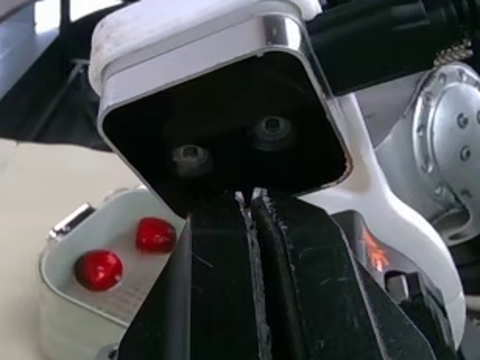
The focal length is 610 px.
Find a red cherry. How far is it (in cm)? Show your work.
Location: (98, 270)
Opposite edges: (74, 270), (122, 270)
Span in the image = 122 - 74 = 48 px
Actual span ~ 3.2 cm
Depth = focal length * actual span / span in the image = 610 * 3.2 / 48 = 40.7 cm
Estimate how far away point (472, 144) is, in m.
0.225
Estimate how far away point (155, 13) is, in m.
0.117
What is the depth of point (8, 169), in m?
0.607
